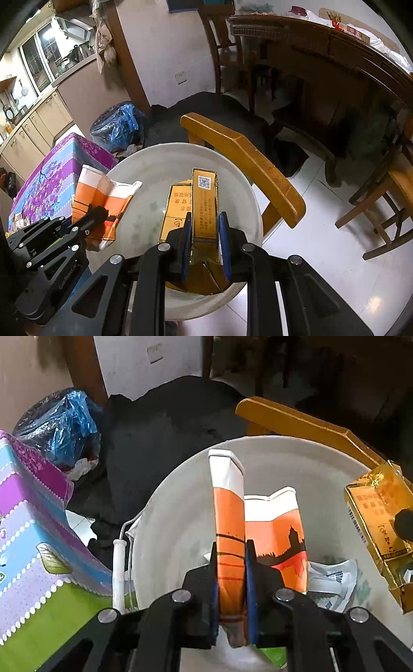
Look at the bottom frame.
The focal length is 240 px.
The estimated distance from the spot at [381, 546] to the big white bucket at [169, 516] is 166 millimetres.
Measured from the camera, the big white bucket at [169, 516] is 206 millimetres away.
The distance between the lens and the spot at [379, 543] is 118 millimetres.
